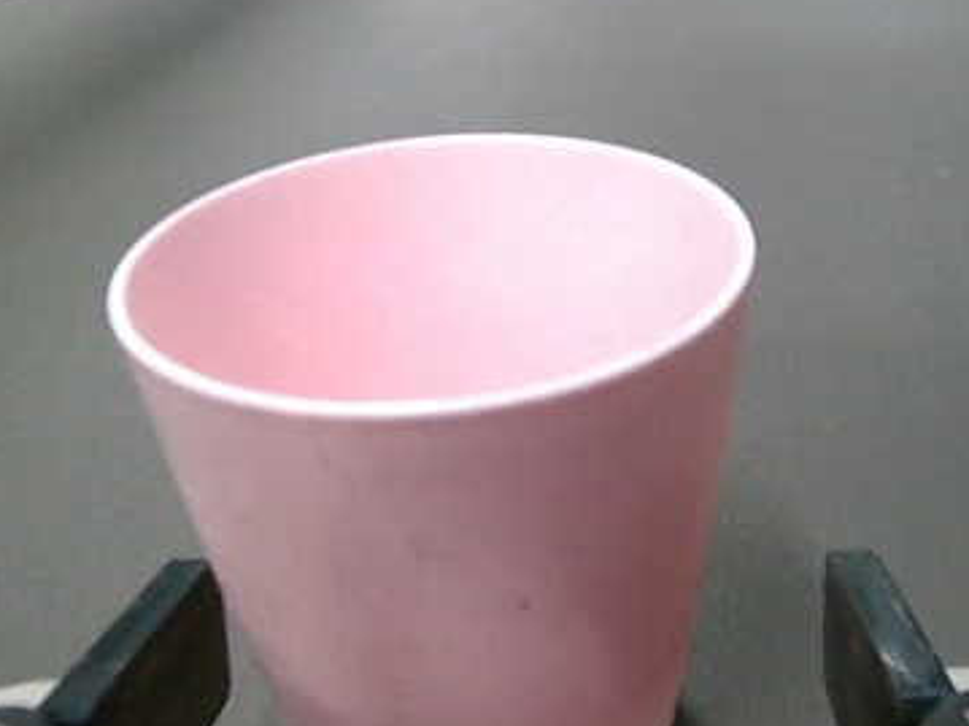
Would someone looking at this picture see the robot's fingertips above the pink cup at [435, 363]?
No.
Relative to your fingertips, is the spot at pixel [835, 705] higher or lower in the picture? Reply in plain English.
The spot at pixel [835, 705] is lower in the picture.
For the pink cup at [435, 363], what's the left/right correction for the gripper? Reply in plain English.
Compared with the fingertips, the pink cup at [435, 363] sits off to the side by 1.4 cm left.
